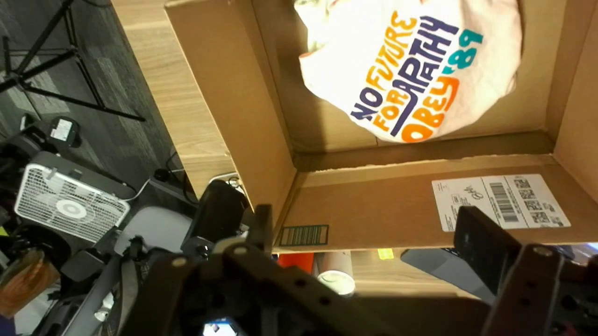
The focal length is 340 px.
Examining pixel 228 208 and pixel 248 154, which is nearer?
pixel 248 154

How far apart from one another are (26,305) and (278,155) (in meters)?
2.686

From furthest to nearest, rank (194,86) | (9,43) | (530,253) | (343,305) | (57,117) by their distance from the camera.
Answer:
(57,117)
(9,43)
(194,86)
(530,253)
(343,305)

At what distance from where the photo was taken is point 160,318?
0.084 meters

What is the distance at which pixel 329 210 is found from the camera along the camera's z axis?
1.808 feet

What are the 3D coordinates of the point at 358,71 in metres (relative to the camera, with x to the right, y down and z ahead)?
(0.090, -0.154, 0.533)

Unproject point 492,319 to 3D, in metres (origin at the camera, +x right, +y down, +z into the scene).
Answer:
(0.043, 0.033, 0.076)

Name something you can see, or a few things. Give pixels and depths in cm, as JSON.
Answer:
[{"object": "peach T-shirt", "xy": [420, 70], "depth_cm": 50.2}]

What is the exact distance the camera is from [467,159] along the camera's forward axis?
56.6 centimetres

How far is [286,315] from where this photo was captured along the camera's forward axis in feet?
0.285

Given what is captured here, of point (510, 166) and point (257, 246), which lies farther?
point (510, 166)

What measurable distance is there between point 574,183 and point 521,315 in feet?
1.729

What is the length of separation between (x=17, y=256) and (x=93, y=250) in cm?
159.6

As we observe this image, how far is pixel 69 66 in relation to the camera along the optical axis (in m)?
1.497

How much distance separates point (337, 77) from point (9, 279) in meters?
2.604

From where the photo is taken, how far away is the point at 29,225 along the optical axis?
232.5 centimetres

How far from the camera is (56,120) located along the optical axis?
5.728 feet

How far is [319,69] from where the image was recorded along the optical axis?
544mm
